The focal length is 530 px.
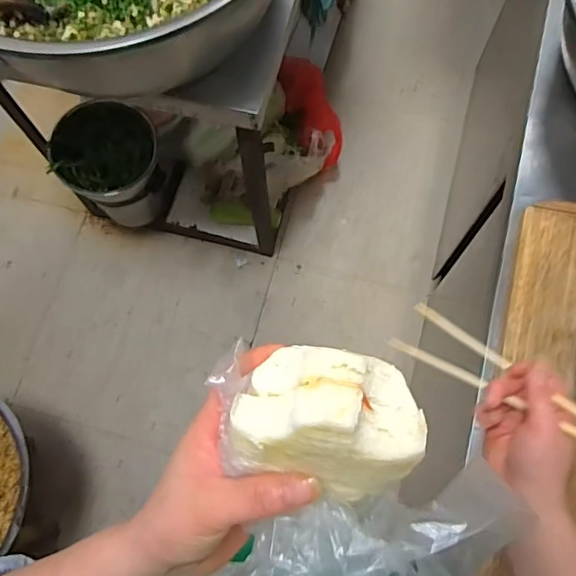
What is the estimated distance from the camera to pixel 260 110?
2.976 ft

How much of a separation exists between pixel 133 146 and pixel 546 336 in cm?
106.7

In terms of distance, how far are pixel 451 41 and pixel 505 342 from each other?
4.680ft

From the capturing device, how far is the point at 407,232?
1571 mm

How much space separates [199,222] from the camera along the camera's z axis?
1531 mm

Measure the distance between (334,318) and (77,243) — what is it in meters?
0.790

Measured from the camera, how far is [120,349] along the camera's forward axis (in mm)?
1479

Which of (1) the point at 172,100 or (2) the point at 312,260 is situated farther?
(2) the point at 312,260

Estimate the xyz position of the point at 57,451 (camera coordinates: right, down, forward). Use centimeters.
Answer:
(-61.9, 44.0, 136.8)

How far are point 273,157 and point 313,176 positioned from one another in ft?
0.494

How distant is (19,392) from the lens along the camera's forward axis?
1.396 meters

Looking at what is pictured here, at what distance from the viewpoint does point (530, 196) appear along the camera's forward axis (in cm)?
73.8

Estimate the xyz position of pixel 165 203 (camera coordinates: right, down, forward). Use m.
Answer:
(-0.358, -0.238, 1.526)

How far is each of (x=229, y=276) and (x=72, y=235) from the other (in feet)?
1.587

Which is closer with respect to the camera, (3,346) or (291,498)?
(291,498)

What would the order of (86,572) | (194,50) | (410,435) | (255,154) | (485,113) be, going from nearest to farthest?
(410,435), (86,572), (194,50), (255,154), (485,113)

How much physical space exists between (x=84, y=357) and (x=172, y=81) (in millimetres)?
869

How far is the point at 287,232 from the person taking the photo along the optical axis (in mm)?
1569

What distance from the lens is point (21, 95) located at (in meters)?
1.687

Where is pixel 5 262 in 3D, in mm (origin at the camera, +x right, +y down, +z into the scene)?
(-840, -72, 1548)

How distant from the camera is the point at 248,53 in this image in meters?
0.981

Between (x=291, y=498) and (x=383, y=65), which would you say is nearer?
(x=291, y=498)

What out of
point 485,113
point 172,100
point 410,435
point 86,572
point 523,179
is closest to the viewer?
point 410,435
